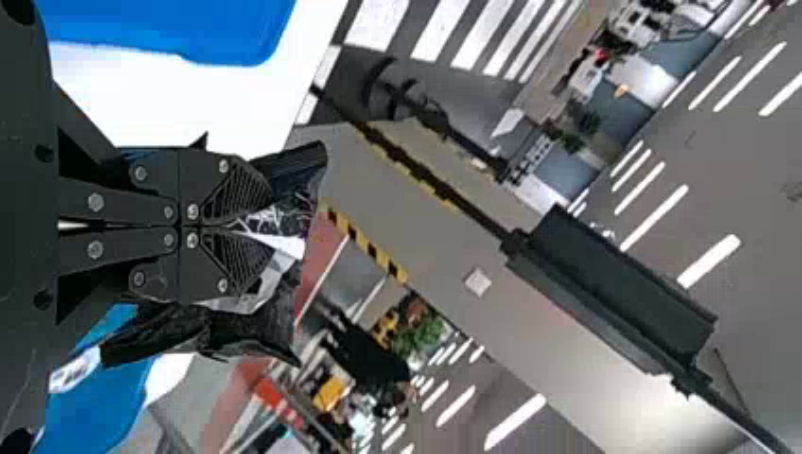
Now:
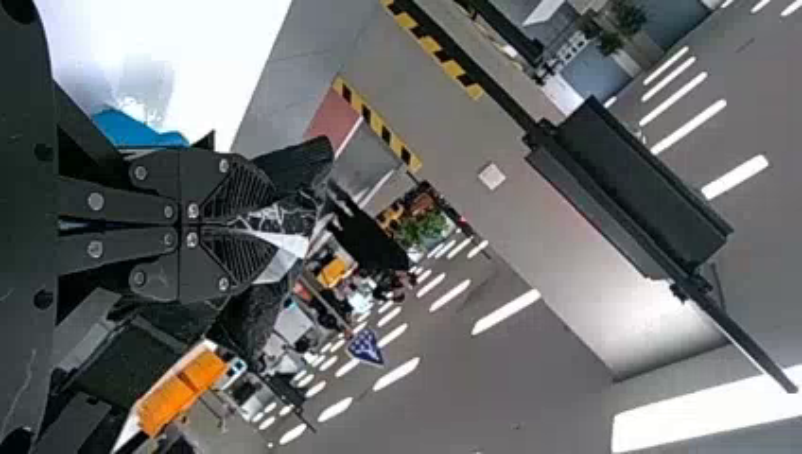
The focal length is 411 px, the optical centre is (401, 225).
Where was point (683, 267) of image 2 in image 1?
[678, 360]
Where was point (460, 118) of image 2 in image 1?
[441, 229]
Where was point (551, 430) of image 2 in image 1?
out of view
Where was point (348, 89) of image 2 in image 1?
[334, 212]
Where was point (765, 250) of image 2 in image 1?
[760, 330]
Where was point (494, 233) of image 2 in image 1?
[486, 337]
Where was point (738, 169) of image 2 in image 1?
[714, 249]
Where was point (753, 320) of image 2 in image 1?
[771, 408]
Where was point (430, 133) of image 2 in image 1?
[414, 245]
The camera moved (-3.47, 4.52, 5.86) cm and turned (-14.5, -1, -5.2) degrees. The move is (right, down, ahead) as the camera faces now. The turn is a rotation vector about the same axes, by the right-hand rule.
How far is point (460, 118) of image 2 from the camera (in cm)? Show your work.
Match in image 1: (441, 229)
Lens distortion: small
Corrected for the turn = (441, 229) rotated by (14.5, 1, 5.2) degrees = (454, 127)
Disparity in y = 127 − 118 = 9 px, too small to triangulate
Depth ≈ 245.3 cm
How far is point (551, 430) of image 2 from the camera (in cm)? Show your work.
Match in image 1: out of view, so can't triangulate
Depth ≈ 267.1 cm
